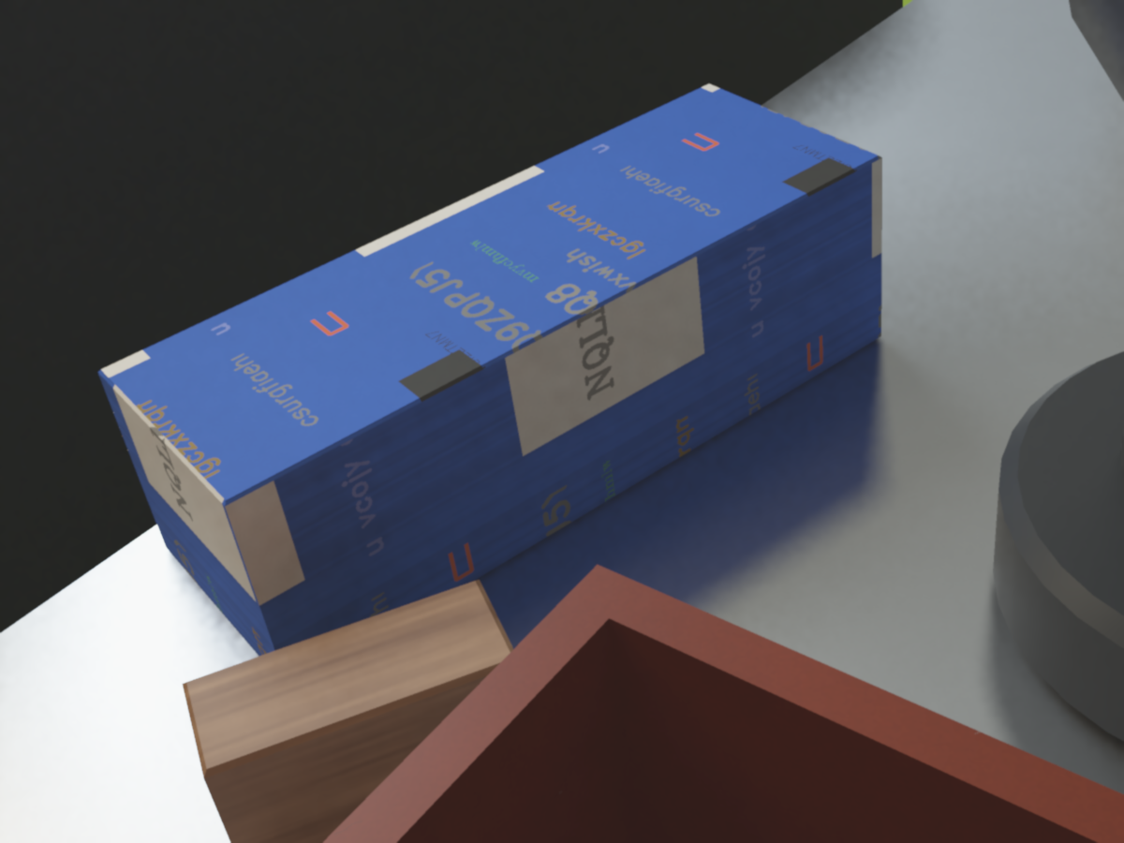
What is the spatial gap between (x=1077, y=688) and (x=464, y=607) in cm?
13.6

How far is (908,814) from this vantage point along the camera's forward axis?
192 millimetres

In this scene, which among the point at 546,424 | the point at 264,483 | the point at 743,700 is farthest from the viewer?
the point at 546,424

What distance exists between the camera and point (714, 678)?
202 mm

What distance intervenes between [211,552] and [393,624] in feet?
0.204

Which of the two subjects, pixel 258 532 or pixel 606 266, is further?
pixel 606 266

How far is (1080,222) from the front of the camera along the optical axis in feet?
1.626

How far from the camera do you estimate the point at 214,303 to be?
2.169 feet

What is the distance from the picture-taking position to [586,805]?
0.727ft

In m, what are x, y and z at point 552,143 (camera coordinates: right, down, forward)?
(-0.005, -0.146, 0.794)

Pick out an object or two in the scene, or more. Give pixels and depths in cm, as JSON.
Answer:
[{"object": "box", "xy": [501, 363], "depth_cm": 36.7}]

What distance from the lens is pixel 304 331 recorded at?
1.268ft

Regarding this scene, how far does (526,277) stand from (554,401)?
3.4 centimetres

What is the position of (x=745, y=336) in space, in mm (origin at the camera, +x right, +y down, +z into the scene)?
(51, -24, 419)

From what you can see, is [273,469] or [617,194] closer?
[273,469]

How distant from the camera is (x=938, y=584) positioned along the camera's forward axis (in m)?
0.375

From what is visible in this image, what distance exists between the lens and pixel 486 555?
0.394 m

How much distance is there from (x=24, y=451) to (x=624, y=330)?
32.7 cm
